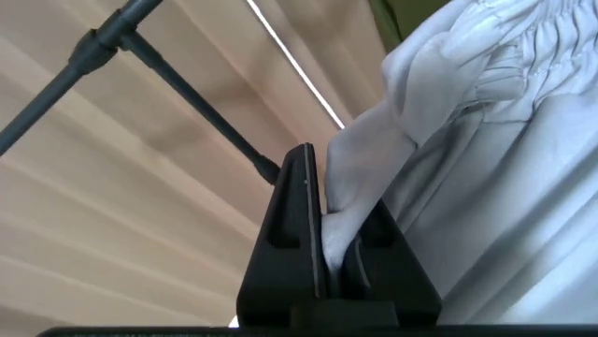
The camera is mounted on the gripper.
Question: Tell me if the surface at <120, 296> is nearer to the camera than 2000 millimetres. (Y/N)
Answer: Y.

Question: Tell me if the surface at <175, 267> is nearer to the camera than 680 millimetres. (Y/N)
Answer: N.

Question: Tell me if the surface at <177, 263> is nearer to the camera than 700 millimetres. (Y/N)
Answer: N.

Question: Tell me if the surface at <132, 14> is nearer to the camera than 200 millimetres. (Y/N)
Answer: N.

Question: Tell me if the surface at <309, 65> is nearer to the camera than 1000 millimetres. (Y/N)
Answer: Y.

